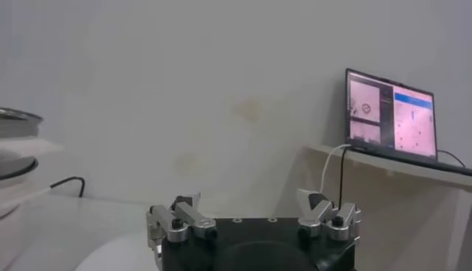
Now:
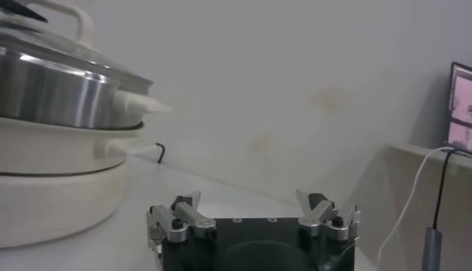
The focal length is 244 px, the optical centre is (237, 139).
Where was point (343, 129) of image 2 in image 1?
[264, 137]
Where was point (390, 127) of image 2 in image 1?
[305, 130]
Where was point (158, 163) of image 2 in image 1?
[79, 196]
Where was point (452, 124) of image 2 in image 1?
[351, 121]
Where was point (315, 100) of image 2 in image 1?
[234, 113]
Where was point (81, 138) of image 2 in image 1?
out of view
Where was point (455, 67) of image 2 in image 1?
[348, 72]
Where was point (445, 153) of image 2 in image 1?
[342, 150]
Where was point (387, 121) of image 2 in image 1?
[302, 124]
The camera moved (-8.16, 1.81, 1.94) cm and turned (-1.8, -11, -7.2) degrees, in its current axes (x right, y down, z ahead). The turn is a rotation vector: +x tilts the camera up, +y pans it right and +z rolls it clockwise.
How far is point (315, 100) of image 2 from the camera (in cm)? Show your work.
Match in image 1: (234, 113)
Lens distortion: small
With the camera's turn undone = (234, 113) rotated by (1.8, 11, 7.2) degrees = (285, 108)
Disparity in x = 285 - 315 = -30 px
Pixels from centre = 285 - 237 = 48 px
Depth = (focal length * move right - pixels from centre * move ahead) / disparity = (244 * (-8.16) - 48 * 1.94) / (-30) = (-1991.04 - 93.12) / (-30) = -2084.16 / (-30) = 69.5 cm
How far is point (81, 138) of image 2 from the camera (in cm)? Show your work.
Match in image 1: out of view, so can't triangulate
Depth by eye ~ 26.8 cm
